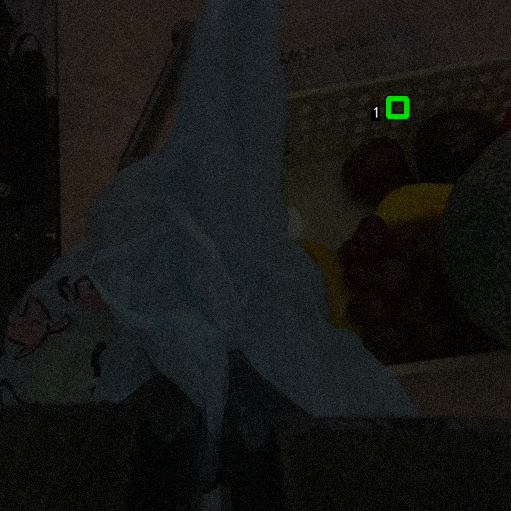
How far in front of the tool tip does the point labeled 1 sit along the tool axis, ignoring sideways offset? 24.7 centimetres
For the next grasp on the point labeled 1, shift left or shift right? right
